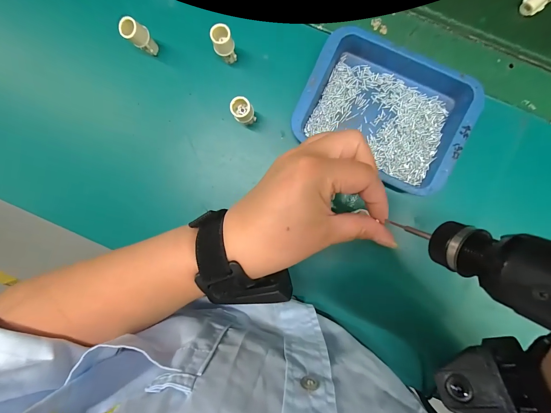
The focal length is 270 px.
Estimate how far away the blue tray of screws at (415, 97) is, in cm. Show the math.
Edges: (309, 76), (464, 147)
True size ≈ 16.6 cm
Size in pixels = √((464 - 309)² + (147 - 76)²) = 170 px
Depth = focal length · true size / size in pixels = 270 · 16.6 / 170 = 26.4 cm
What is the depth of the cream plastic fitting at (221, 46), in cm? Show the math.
Edges: (217, 23), (230, 64)
True size ≈ 4.2 cm
Size in pixels = √((230 - 217)² + (64 - 23)²) = 43 px
Depth = focal length · true size / size in pixels = 270 · 4.2 / 43 = 26.4 cm
